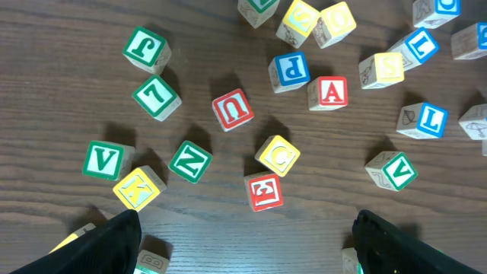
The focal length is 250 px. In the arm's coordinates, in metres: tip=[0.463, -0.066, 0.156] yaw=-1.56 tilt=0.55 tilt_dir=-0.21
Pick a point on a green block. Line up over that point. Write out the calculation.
Green block: at (192, 160)
Spot straight below the gripper: (223, 182)
Gap right in the image ≈ -0.030 m
Gap up in the image ≈ 0.023 m
Image right, in the arm's axes = (cos(yaw), sin(yaw)) = (cos(-1.56), sin(-1.56)) = (0.011, -1.000)
Image up, in the arm's axes = (-sin(yaw), cos(yaw)) = (1.000, 0.011)
Move = gap right × image right + gap up × image up = -0.030 × (0.011, -1.000) + 0.023 × (1.000, 0.011) = (0.023, 0.030) m
Target = tip + move = (0.463, -0.066) + (0.023, 0.030) = (0.486, -0.036) m
Length of the move = √(0.023² + 0.030²) = 0.038 m
Lined up already (within 0.02 m)? 0.038 ≥ 0.02, so no
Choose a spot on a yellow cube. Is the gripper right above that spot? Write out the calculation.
Yellow cube: at (278, 155)
Spot straight below the gripper: (223, 182)
Gap right in the image ≈ 0.049 m
Gap up in the image ≈ 0.028 m
Image right, in the arm's axes = (cos(yaw), sin(yaw)) = (cos(-1.56), sin(-1.56)) = (0.011, -1.000)
Image up, in the arm's axes = (-sin(yaw), cos(yaw)) = (1.000, 0.011)
Move = gap right × image right + gap up × image up = 0.049 × (0.011, -1.000) + 0.028 × (1.000, 0.011) = (0.029, -0.049) m
Target = tip + move = (0.463, -0.066) + (0.029, -0.049) = (0.492, -0.115) m
Length of the move = √(0.029² + (-0.049)²) = 0.057 m
Lined up (within 0.02 m)? 0.057 ≥ 0.02, so no
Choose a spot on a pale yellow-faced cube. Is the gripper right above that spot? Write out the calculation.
Pale yellow-faced cube: at (381, 68)
Spot straight below the gripper: (223, 182)
Gap right in the image ≈ 0.156 m
Gap up in the image ≈ 0.117 m
Image right, in the arm's axes = (cos(yaw), sin(yaw)) = (cos(-1.56), sin(-1.56)) = (0.011, -1.000)
Image up, in the arm's axes = (-sin(yaw), cos(yaw)) = (1.000, 0.011)
Move = gap right × image right + gap up × image up = 0.156 × (0.011, -1.000) + 0.117 × (1.000, 0.011) = (0.119, -0.155) m
Target = tip + move = (0.463, -0.066) + (0.119, -0.155) = (0.582, -0.221) m
Length of the move = √(0.119² + (-0.155)²) = 0.195 m
Lined up (within 0.02 m)? 0.195 ≥ 0.02, so no
